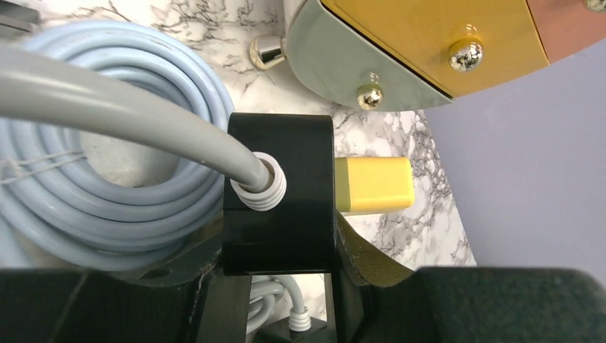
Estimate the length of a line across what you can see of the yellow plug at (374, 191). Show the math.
Physical span ≈ 2.7 cm
Edges: (374, 157), (375, 213)
Span in pixels = sqrt((375 - 374)^2 + (213 - 157)^2) = 56 px
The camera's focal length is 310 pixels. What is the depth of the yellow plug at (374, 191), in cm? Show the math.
Distance from the camera = focal length * physical span / span in pixels = 310 * 2.7 / 56 = 14.9 cm
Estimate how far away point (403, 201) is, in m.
0.149
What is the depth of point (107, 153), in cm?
16.6
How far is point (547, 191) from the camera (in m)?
0.496
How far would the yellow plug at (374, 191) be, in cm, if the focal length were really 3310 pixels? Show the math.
Distance from the camera = focal length * physical span / span in pixels = 3310 * 2.7 / 56 = 159.6 cm
